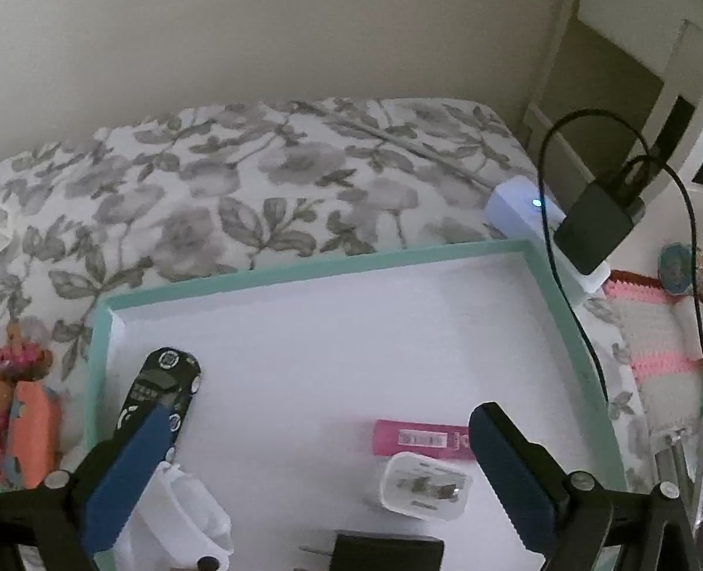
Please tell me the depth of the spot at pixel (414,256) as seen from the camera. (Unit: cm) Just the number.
22.8

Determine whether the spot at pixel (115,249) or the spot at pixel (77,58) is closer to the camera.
spot at pixel (115,249)

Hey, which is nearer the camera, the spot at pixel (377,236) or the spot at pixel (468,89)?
spot at pixel (377,236)

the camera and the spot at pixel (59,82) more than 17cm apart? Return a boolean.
true

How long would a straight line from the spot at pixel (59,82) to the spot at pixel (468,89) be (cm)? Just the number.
54.8

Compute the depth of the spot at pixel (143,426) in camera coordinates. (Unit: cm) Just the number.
8.0

